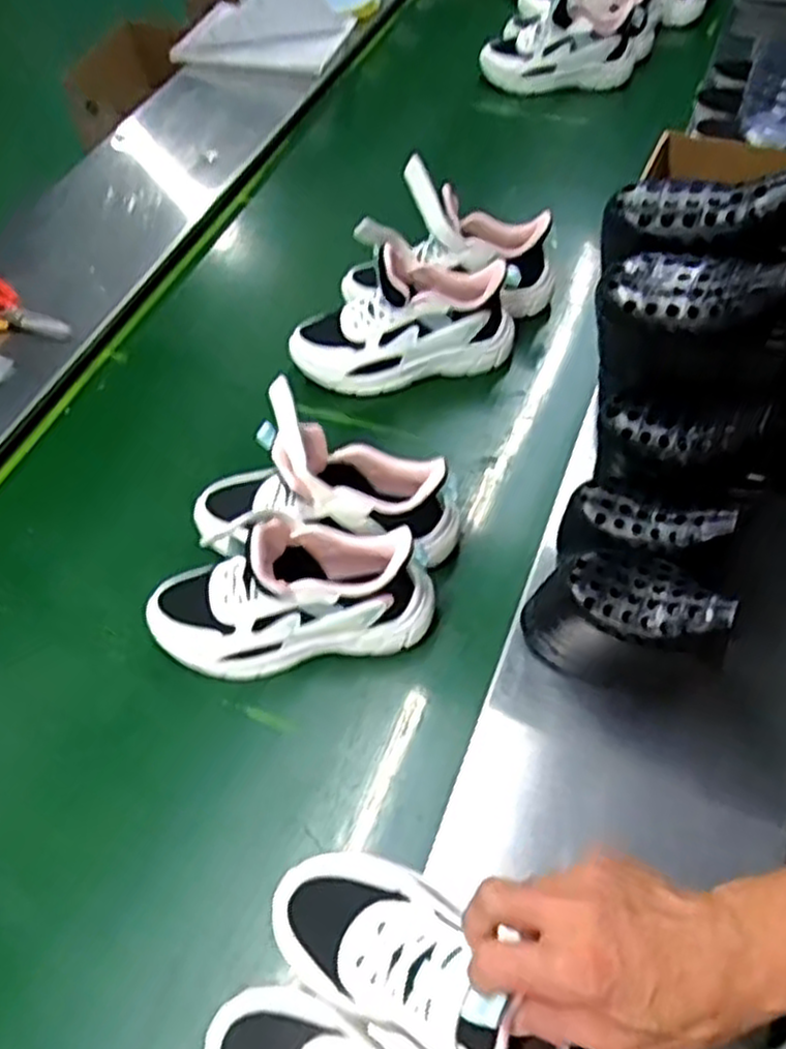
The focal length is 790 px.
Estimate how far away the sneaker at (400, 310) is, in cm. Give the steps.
Edge pixels: (288, 354), (514, 321)
True size across the line of sight ≈ 24.0 cm
Size in pixels = √((514 − 288)² + (354 − 321)²) = 228 px
Depth = focal length × true size / size in pixels = 790 × 24.0 / 228 = 83.2 cm
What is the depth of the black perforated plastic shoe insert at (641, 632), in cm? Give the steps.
Edge pixels: (521, 611), (730, 632)
True size across the line of sight ≈ 15.6 cm
Size in pixels = √((730 − 521)² + (632 − 611)²) = 210 px
Depth = focal length × true size / size in pixels = 790 × 15.6 / 210 = 58.7 cm
